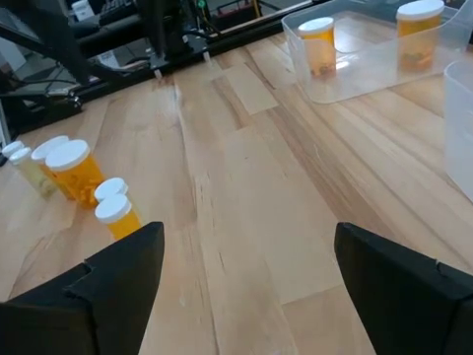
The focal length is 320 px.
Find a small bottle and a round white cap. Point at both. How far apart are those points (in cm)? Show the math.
Small bottle: at (114, 213), depth ≈ 23.8 cm
Round white cap: at (69, 154), depth ≈ 32.7 cm
Offset across the image ≈ 9.3 cm
Depth offset = 32.7 − 23.8 = 8.9 cm
Distance = √(offset across the image² + depth offset²) = √(9.3² + 8.9²) = 12.9 cm
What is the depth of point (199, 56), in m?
0.661
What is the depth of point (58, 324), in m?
0.049
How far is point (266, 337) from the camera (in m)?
0.195
